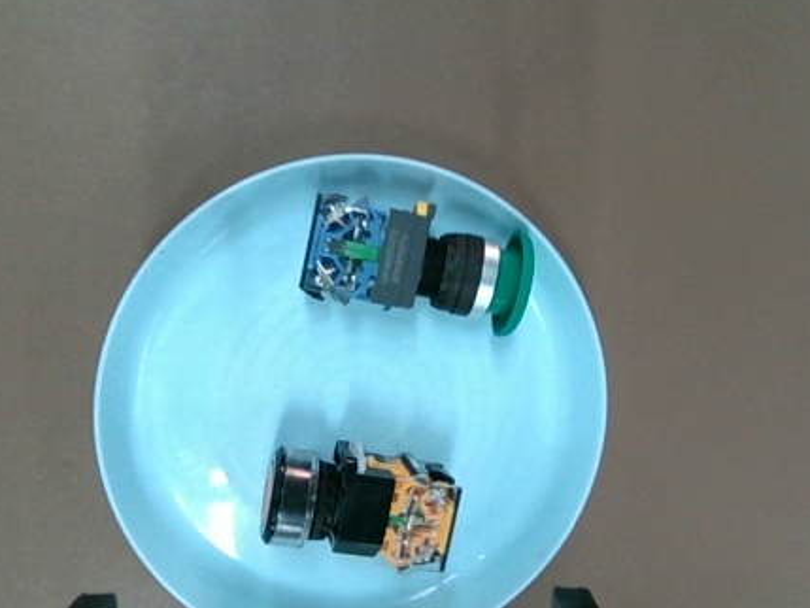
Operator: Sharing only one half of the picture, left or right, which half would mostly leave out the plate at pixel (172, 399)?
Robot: right
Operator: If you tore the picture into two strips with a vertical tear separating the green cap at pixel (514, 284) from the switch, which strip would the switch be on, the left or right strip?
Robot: left
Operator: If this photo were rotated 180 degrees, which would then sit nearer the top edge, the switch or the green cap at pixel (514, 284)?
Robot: the switch
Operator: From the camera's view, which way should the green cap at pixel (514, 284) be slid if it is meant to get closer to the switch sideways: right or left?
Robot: left
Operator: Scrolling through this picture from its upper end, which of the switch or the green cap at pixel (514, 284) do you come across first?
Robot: the green cap
